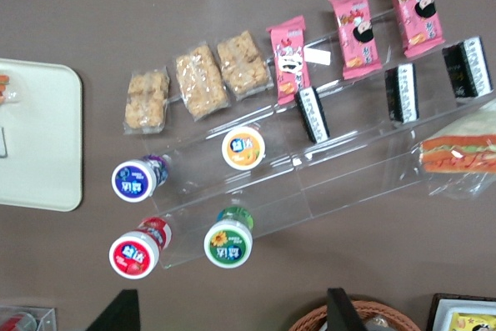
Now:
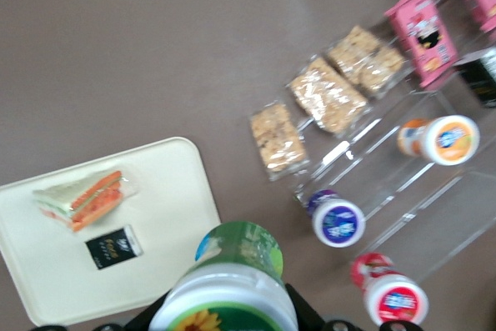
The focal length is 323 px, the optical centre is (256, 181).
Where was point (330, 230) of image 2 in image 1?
[122, 183]
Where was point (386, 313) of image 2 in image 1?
[120, 259]
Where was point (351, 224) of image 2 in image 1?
[140, 184]
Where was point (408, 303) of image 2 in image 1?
[140, 258]
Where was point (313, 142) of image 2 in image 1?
[180, 118]
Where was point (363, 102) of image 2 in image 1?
[221, 97]
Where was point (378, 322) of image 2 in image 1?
[112, 263]
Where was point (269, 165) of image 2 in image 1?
[127, 120]
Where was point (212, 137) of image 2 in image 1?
[99, 79]
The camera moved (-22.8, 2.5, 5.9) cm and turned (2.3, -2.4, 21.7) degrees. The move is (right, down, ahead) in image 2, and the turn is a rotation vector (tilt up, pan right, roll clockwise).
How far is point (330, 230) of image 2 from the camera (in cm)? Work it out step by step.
Same point in image 1: (122, 183)
Lens distortion: small
With the camera's turn undone = (122, 183) rotated by (-2.3, 2.4, -21.7) degrees = (149, 242)
Disparity in x = 149 − 330 = -181 px
Pixels from centre = 149 − 256 = -107 px
Depth = (focal length × move right − pixels from centre × move ahead) ÷ disparity = (323 × (-22.8) − (-107) × 5.9) ÷ (-181) = (-7364.4 − (-631.3)) ÷ (-181) = -6733.1 ÷ (-181) = 37.2 cm
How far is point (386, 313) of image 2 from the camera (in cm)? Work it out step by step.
Same point in image 1: (120, 259)
Lens distortion: small
With the camera's turn undone = (120, 259) rotated by (-2.3, 2.4, -21.7) degrees = (174, 314)
Disparity in x = 174 − 386 = -212 px
Pixels from centre = 174 − 256 = -82 px
Depth = (focal length × move right − pixels from centre × move ahead) ÷ disparity = (323 × (-22.8) − (-82) × 5.9) ÷ (-212) = (-7364.4 − (-483.8)) ÷ (-212) = -6880.6 ÷ (-212) = 32.5 cm
